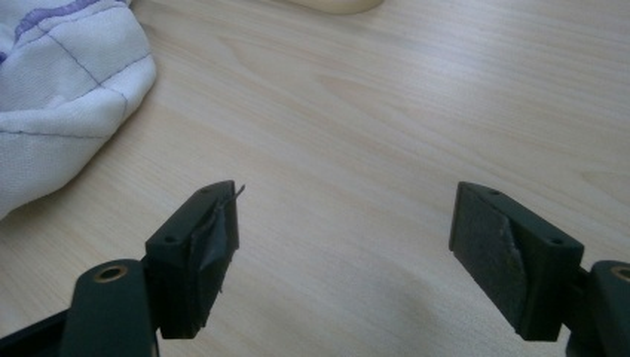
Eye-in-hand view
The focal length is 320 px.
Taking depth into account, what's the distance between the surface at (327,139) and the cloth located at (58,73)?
153 mm
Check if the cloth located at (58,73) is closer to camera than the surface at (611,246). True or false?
False
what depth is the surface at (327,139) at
172 mm
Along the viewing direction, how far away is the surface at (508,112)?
174 mm
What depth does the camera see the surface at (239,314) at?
127 mm
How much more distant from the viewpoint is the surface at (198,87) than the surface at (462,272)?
70 mm
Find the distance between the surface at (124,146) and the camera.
178 mm
